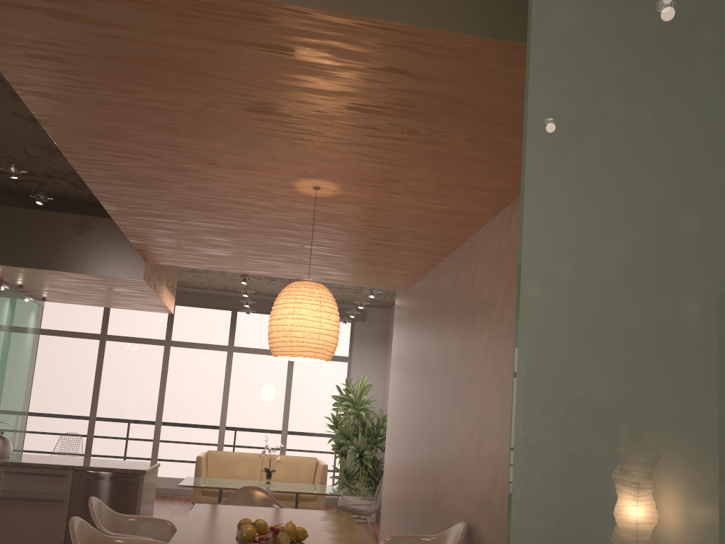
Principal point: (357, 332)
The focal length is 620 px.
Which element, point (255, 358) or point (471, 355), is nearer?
point (471, 355)

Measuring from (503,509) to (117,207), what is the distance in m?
3.26

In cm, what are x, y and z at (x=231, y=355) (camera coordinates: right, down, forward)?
(-210, 39, 1043)

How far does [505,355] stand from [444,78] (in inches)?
66.6

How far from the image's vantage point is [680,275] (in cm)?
99

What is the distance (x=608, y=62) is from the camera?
102cm

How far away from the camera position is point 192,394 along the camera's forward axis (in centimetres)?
1026

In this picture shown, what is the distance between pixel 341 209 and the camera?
4.08 m

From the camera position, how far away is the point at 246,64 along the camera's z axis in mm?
2459

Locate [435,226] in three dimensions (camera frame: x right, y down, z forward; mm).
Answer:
(533, -728, 4277)

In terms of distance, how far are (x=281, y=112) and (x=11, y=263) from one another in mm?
4238

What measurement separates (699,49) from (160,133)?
2.67 metres

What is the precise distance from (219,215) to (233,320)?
6.22 meters

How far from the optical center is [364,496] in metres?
9.64

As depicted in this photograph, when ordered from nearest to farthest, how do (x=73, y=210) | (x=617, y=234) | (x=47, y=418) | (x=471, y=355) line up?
(x=617, y=234), (x=471, y=355), (x=73, y=210), (x=47, y=418)

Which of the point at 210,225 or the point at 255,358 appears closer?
the point at 210,225

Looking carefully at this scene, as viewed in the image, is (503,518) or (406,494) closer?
(503,518)

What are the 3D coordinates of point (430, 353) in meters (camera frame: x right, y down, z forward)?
(0.60, 0.17, 5.24)

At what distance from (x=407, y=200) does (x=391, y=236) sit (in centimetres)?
76

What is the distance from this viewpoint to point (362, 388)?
9089 millimetres

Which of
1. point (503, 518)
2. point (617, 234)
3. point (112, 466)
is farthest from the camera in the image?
point (112, 466)

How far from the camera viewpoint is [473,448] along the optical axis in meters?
3.98

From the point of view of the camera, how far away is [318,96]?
8.73 ft
